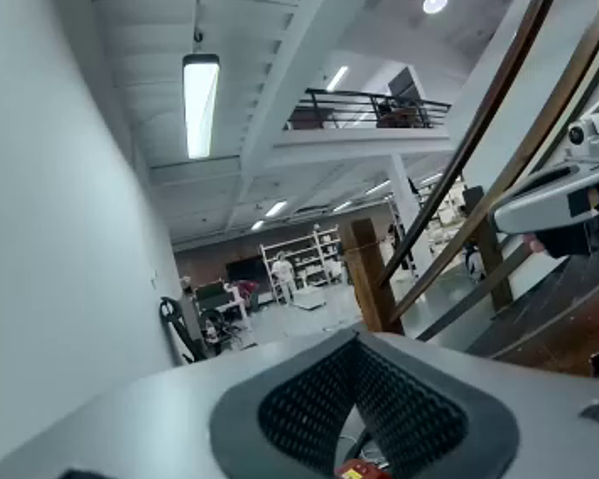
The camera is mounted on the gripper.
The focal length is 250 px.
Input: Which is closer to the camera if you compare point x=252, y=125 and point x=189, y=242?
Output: Point x=252, y=125.
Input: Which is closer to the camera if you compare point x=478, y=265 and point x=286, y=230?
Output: Point x=478, y=265.
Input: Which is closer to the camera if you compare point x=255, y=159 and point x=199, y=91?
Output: Point x=199, y=91.
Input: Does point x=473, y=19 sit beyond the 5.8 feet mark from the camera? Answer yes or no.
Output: Yes.
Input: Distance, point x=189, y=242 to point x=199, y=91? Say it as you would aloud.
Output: Eighteen feet.
